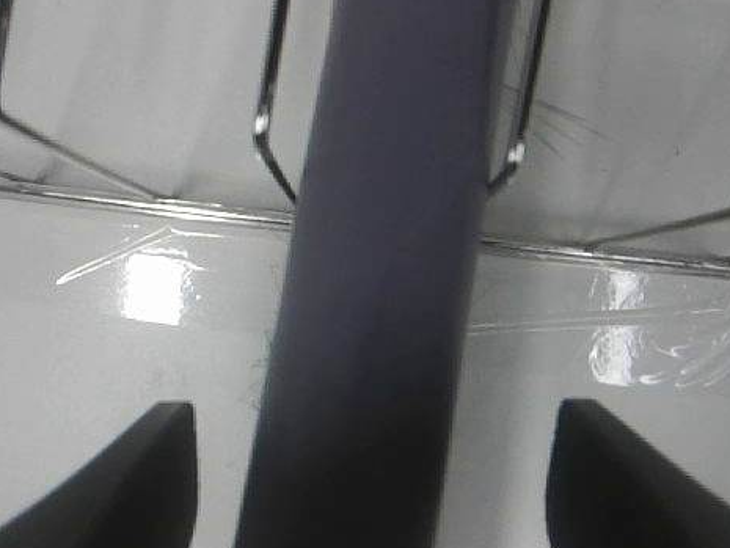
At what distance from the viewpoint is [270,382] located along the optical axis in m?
0.107

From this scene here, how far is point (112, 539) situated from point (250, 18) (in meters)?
0.149

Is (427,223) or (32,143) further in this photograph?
(32,143)

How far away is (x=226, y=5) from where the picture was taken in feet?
0.658

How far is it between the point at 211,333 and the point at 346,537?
0.113m

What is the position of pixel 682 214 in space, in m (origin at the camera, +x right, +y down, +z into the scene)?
(0.080, -0.015, 0.199)

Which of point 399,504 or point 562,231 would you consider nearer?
point 399,504

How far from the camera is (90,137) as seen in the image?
0.669 feet

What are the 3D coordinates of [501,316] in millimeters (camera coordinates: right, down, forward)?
(35, 11, 202)

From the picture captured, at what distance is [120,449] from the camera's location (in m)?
0.099

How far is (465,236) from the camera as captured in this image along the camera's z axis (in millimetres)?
108

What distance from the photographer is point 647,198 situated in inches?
7.83

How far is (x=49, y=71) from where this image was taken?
0.667ft

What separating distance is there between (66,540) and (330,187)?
0.052 metres

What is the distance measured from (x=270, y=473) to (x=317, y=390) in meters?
0.013

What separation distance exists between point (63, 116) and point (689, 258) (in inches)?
6.47

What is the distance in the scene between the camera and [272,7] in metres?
0.200

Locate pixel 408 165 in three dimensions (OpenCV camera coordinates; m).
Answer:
(0.006, -0.014, 0.103)

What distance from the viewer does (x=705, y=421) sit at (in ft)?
0.661

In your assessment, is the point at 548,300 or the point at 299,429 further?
the point at 548,300

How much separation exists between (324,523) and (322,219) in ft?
0.129
